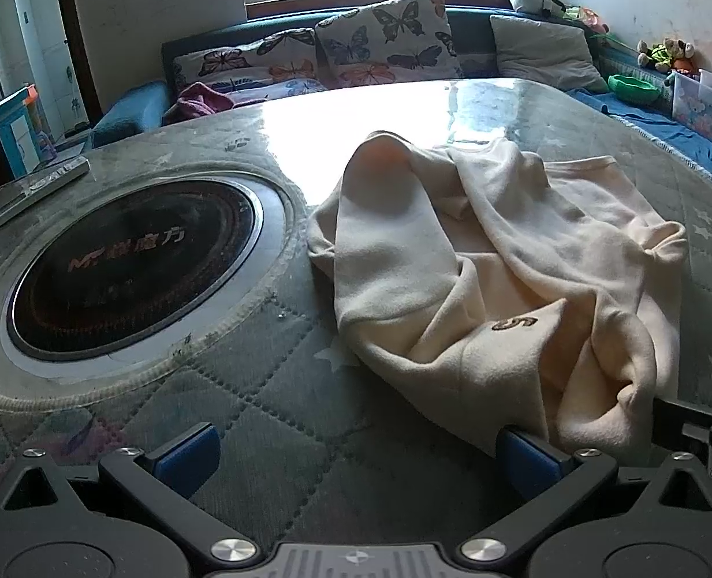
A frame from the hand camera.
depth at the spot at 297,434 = 18 centimeters
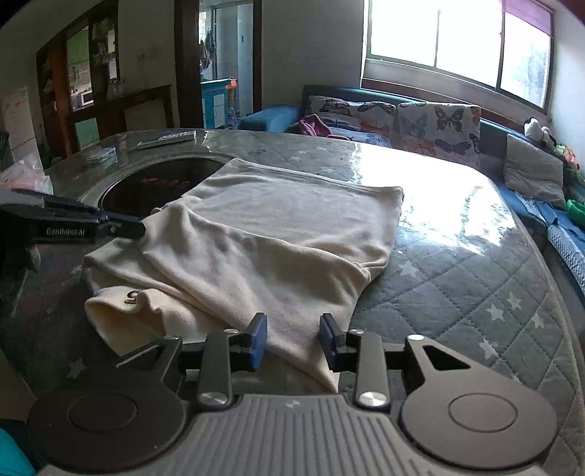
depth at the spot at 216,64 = 335 centimeters
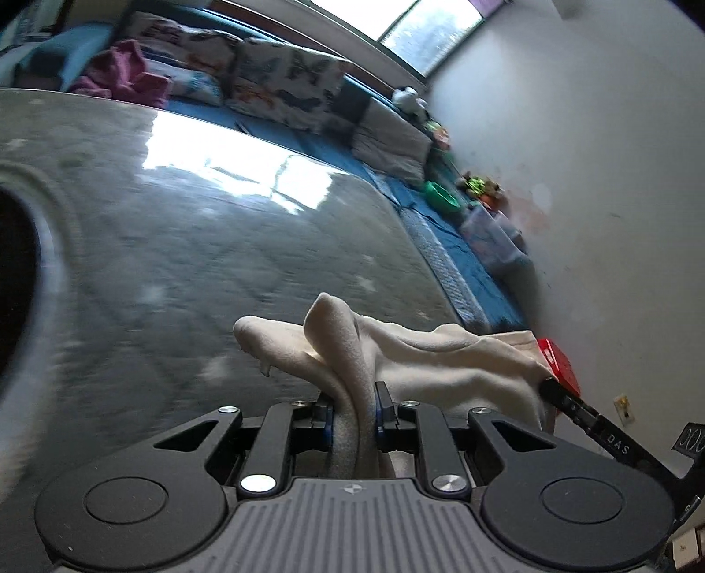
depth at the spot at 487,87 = 208 centimeters
